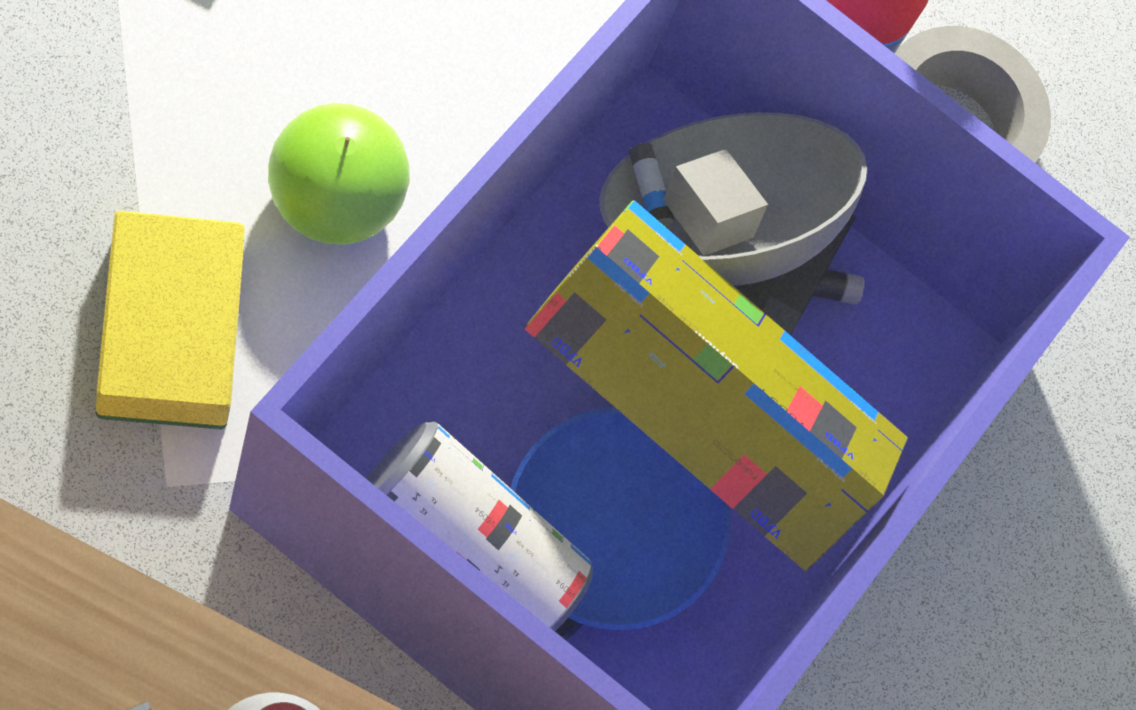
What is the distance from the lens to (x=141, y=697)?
3.717 feet

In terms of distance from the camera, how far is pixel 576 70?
137.5cm

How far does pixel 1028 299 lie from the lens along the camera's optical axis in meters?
1.497

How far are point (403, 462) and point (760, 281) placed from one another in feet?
0.920

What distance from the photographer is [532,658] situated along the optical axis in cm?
128.0

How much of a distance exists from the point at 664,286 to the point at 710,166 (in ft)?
0.441

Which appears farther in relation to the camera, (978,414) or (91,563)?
(978,414)

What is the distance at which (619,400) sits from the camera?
1350 mm

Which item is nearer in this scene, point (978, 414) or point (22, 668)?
point (22, 668)

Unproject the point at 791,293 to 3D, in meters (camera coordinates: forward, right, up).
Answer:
(1.488, 0.132, 0.036)

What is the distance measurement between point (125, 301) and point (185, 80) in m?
0.167

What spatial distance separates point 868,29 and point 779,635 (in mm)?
355

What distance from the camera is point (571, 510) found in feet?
4.713

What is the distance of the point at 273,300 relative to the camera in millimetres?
1477

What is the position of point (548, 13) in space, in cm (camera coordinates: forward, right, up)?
(157.8, -1.2, 21.3)

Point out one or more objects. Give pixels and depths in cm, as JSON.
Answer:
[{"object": "block", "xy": [714, 201], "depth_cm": 142.9}, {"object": "sponge", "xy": [170, 320], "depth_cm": 142.1}]

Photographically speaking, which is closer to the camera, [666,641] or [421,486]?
[421,486]

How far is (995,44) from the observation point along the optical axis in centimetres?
157.6
